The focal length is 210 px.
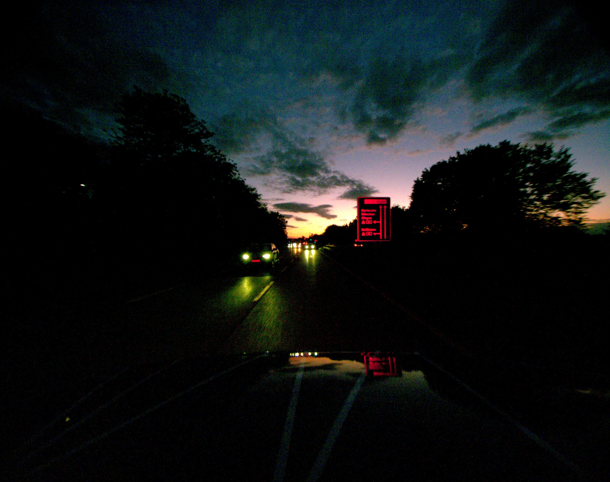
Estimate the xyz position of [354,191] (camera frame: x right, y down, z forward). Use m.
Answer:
(3.56, -3.79, 15.70)

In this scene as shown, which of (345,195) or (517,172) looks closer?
(345,195)

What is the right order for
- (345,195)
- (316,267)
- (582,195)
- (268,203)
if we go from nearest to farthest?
(316,267) → (345,195) → (582,195) → (268,203)

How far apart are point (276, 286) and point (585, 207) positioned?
2630 centimetres

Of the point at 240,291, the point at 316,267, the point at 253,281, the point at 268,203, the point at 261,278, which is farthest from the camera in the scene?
the point at 268,203

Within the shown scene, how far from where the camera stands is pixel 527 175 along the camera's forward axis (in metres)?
18.2

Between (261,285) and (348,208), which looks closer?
(261,285)

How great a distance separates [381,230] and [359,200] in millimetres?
2759

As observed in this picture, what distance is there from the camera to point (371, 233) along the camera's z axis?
15.8m

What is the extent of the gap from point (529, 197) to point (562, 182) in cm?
249

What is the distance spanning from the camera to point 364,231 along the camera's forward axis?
15800 millimetres

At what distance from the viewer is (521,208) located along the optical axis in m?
18.7

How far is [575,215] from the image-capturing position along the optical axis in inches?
668

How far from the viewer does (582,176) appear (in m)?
17.2

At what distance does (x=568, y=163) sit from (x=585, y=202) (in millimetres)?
3694

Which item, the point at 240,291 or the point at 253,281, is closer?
the point at 240,291

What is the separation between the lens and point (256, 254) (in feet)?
44.5

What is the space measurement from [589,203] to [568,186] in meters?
1.91

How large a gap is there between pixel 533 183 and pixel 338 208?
53.1 ft

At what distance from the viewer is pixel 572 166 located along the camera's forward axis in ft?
54.0

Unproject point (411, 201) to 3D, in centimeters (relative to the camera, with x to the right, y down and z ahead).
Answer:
(1697, -671, 3444)

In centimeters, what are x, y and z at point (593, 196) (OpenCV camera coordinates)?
(2234, -362, 1664)

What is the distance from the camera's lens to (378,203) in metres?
15.8
